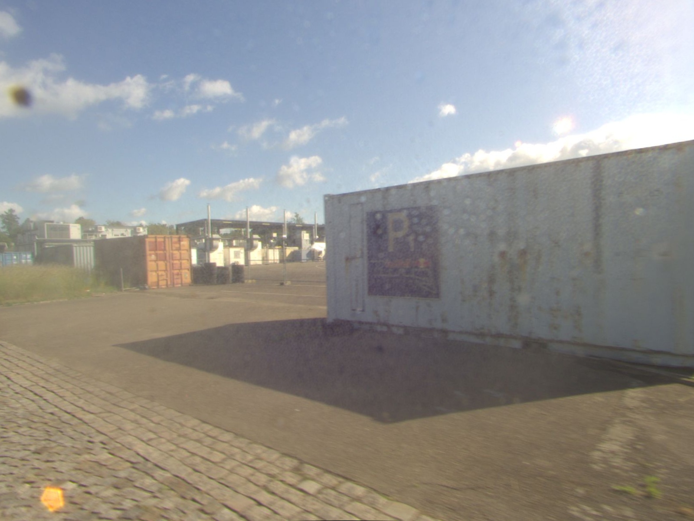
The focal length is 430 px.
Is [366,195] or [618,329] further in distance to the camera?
[366,195]

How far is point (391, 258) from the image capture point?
24.9 feet

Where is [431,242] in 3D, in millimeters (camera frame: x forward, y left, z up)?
(7047, -1395, 290)

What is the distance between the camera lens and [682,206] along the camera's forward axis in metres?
4.99

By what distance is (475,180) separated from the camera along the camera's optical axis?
658cm

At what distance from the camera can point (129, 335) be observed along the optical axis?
8.27 meters

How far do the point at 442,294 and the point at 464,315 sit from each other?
1.60ft

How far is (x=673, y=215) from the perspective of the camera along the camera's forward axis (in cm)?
506

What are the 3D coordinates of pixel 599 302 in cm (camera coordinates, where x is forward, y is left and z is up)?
(553, -327, -53)

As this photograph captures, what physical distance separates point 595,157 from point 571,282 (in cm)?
159

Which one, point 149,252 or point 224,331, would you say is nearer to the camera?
point 224,331

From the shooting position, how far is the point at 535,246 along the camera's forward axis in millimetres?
6065

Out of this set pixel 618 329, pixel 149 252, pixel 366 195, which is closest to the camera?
pixel 618 329

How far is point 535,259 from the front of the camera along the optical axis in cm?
606

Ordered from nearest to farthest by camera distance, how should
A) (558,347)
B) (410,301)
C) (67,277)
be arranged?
(558,347)
(410,301)
(67,277)

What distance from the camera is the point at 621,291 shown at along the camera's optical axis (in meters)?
5.39

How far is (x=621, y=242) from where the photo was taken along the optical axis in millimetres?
5398

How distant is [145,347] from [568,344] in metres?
6.59

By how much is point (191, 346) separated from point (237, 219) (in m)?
63.2

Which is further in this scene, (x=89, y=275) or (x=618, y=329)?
(x=89, y=275)

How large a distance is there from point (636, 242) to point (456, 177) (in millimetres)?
2609

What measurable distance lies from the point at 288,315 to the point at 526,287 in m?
5.83

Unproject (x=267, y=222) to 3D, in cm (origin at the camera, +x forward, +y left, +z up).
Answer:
(7320, 1360, 635)
